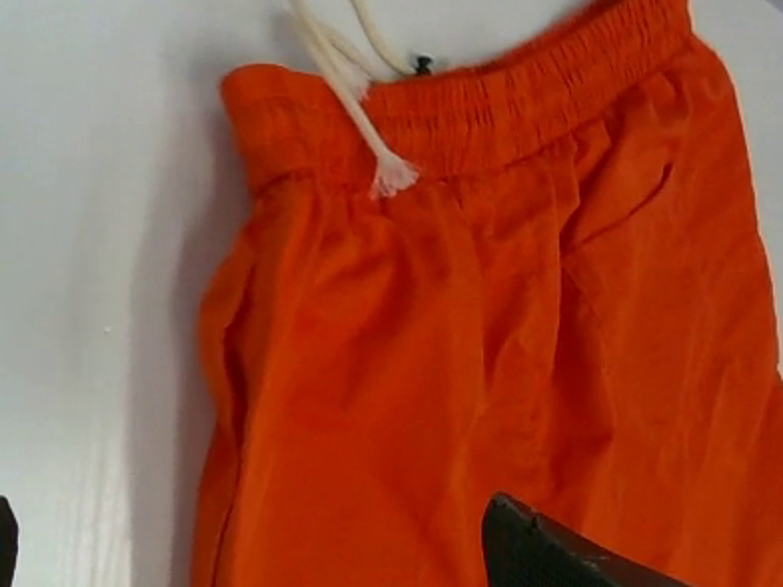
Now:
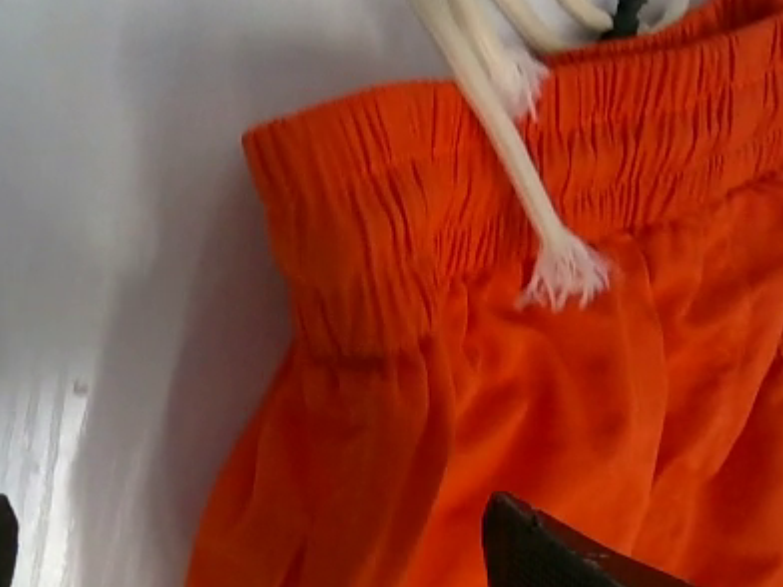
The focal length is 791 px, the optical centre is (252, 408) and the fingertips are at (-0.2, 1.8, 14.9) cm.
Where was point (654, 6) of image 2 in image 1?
[437, 63]
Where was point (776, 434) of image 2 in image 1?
[585, 338]
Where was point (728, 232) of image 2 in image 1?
[509, 190]
